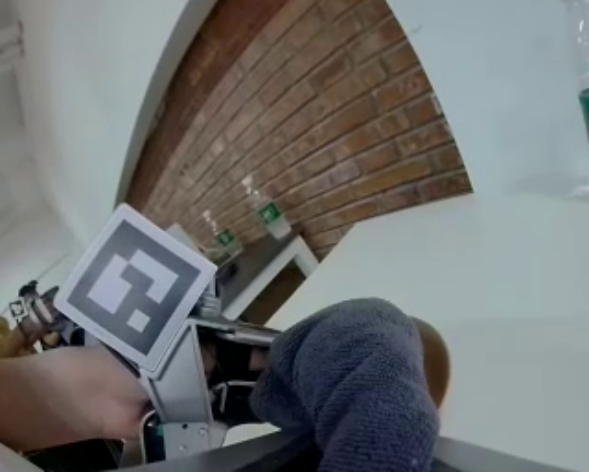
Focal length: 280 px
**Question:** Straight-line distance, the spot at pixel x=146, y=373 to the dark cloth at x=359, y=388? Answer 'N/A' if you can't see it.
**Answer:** Roughly 10.2 centimetres.

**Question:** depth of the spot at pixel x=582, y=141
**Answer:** Roughly 23.8 centimetres.

